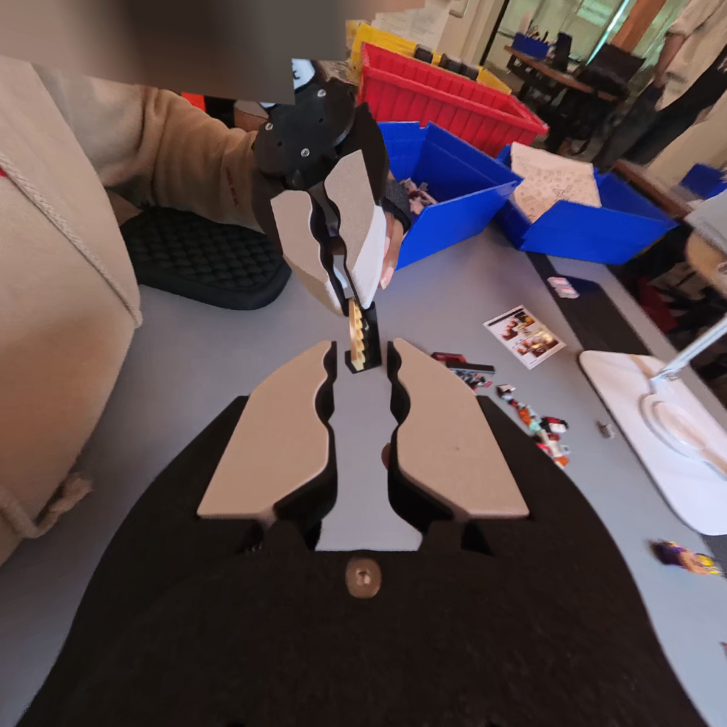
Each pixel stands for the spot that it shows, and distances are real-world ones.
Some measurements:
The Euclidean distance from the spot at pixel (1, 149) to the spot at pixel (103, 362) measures 0.127m.
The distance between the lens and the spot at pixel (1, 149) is 0.157m.
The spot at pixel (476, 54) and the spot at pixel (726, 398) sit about 6.186m from each other.
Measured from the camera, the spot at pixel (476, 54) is 4.987m away.
